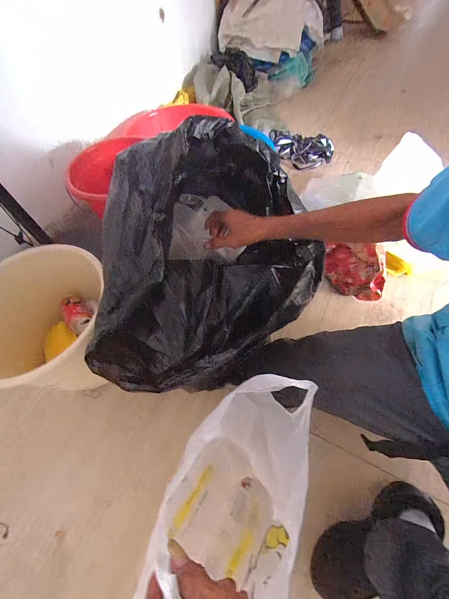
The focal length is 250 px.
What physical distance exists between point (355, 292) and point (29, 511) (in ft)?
3.314

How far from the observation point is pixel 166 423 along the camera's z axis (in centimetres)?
61.2

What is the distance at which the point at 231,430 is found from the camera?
1.622 feet

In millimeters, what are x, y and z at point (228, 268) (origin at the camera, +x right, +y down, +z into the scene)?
(9, -62, 489)

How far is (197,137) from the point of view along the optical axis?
1.449ft

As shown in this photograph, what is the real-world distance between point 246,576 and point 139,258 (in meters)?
0.575

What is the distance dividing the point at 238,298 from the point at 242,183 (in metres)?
0.273

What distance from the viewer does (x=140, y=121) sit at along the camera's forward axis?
1.095 metres

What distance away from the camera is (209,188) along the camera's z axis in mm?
584

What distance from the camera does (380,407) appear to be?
0.405 metres

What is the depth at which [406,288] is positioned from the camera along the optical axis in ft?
2.542

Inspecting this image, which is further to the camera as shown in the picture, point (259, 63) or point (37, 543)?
point (259, 63)

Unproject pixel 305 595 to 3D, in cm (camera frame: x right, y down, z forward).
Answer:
(15.8, 57.4, 47.8)

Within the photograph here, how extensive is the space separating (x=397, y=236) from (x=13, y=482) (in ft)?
3.248

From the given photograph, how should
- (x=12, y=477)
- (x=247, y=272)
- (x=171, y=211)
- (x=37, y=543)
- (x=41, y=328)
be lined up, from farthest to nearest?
(x=41, y=328) > (x=12, y=477) > (x=37, y=543) > (x=247, y=272) > (x=171, y=211)

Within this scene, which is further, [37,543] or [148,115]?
[148,115]

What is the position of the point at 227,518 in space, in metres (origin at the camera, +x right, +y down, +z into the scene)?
(0.005, 0.443, 0.498)

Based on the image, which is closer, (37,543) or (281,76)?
(37,543)

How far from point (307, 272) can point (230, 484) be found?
0.491 metres

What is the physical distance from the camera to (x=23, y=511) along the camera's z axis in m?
0.569

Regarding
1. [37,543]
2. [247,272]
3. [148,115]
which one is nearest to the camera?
[247,272]

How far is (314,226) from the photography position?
439 millimetres

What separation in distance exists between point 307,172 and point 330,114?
63.0cm
